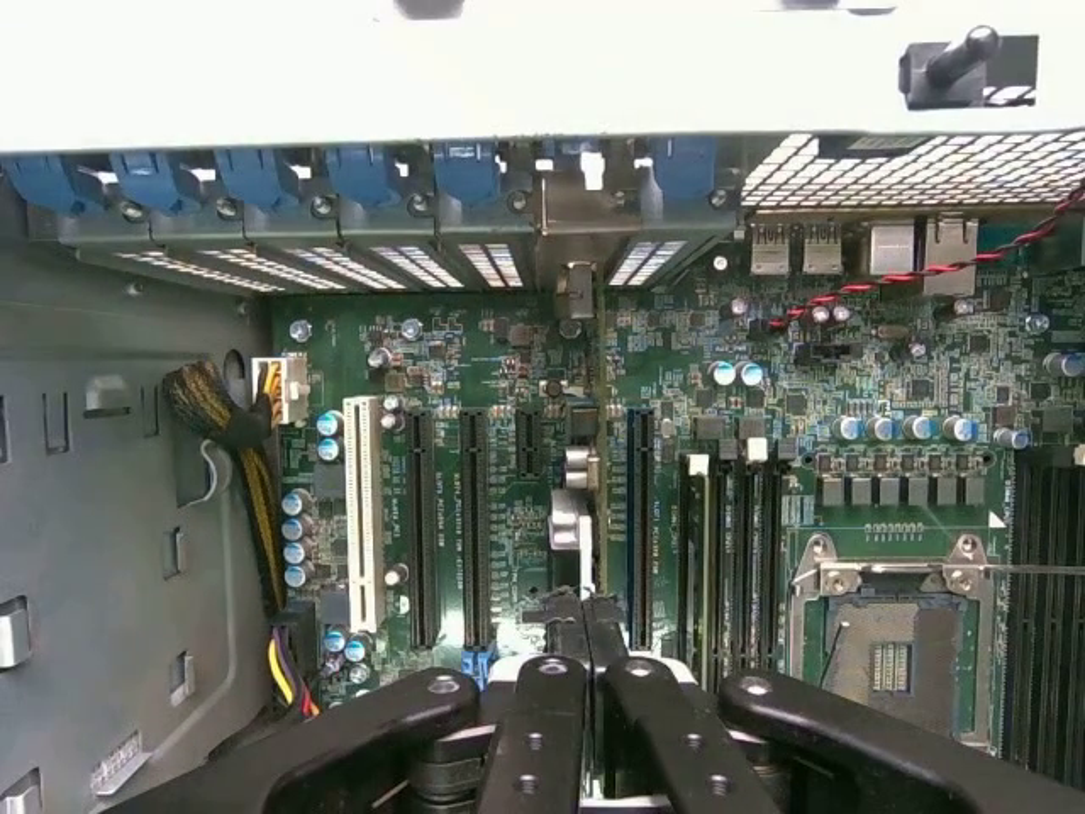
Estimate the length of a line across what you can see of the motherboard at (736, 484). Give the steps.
True size ≈ 27.5 cm
Endpoints: (282, 471), (1016, 492)
Size in pixels = √((1016 − 282)² + (492 − 471)²) = 734 px
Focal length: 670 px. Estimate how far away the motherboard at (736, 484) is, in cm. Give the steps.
Depth = focal length × true size / size in pixels = 670 × 27.5 / 734 = 25.1 cm
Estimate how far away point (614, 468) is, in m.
0.25
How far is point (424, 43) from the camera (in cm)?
9.5
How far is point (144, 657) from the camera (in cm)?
18.2
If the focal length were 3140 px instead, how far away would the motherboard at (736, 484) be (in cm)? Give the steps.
Depth = focal length × true size / size in pixels = 3140 × 27.5 / 734 = 117.6 cm
